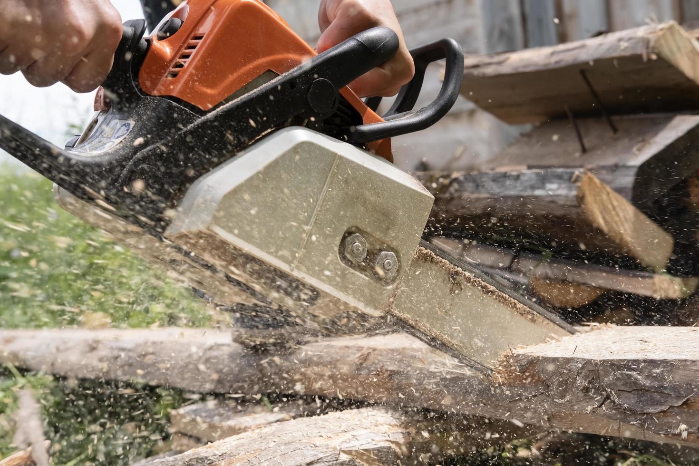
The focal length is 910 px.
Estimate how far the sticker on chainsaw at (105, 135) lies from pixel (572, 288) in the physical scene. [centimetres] Around 69.1 centimetres, point to point.
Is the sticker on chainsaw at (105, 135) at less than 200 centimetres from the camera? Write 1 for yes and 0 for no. 1
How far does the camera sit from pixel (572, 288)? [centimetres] 127.1 centimetres, roughly.
